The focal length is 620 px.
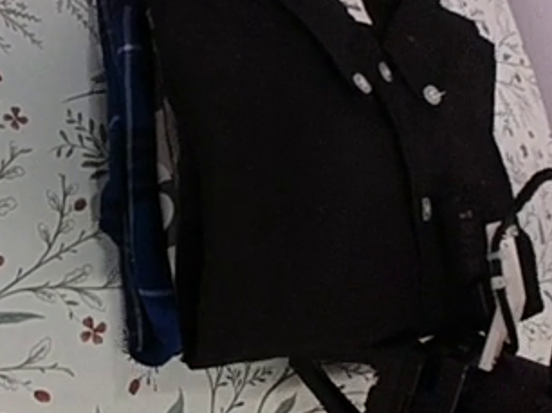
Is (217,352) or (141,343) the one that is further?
(141,343)

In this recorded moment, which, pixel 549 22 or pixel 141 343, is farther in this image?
pixel 549 22

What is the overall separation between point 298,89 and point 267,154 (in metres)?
0.042

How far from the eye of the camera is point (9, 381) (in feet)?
0.835

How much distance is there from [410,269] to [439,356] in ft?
0.149

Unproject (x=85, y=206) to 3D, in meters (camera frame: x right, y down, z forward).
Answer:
(-0.097, 0.000, 0.303)

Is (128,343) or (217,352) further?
(128,343)

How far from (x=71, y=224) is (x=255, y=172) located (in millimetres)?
101

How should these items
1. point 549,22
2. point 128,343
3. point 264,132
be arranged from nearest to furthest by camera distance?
point 264,132 → point 128,343 → point 549,22

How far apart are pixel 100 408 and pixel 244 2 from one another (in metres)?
0.213

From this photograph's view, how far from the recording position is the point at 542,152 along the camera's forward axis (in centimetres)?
70.0

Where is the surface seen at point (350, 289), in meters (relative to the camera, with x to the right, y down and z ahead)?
(0.035, 0.038, 0.280)

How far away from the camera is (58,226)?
29.0 cm

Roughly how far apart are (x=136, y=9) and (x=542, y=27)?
67.2 cm

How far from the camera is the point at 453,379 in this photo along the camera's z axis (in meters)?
0.280

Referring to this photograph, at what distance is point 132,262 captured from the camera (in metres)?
0.299

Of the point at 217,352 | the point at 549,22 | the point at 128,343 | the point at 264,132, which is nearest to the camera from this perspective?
the point at 217,352

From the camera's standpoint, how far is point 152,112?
31.0cm

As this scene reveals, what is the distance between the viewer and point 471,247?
1.003ft

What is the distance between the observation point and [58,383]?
27.0 centimetres

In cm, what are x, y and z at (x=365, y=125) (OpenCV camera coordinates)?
(4.6, -4.1, 30.9)

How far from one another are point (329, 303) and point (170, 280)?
3.18 inches

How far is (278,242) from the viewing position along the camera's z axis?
0.858 feet
